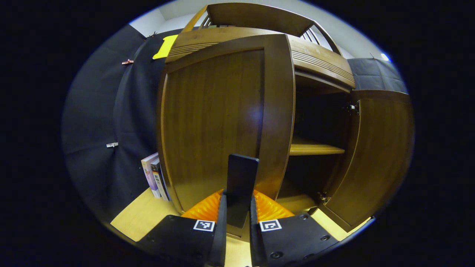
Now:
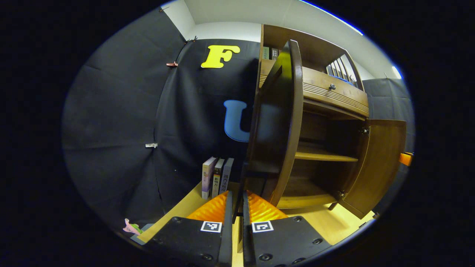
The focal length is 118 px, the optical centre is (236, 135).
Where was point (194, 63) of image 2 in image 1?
[148, 57]
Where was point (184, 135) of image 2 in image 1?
[139, 130]
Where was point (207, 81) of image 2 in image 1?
[157, 71]
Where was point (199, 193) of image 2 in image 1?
[151, 192]
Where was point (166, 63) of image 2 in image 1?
[121, 63]
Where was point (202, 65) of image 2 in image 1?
[153, 57]
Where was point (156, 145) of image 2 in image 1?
[116, 144]
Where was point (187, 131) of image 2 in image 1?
[141, 127]
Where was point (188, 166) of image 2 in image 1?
hidden
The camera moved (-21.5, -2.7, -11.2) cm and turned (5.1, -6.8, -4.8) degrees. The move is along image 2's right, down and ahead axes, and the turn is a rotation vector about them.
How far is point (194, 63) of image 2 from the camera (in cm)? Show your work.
In image 1: (148, 57)
Lens distortion: too large to triangulate
Estimated depth ≈ 75.3 cm
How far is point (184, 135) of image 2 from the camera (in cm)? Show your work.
In image 1: (139, 130)
Lens distortion: too large to triangulate
Estimated depth ≈ 81.9 cm
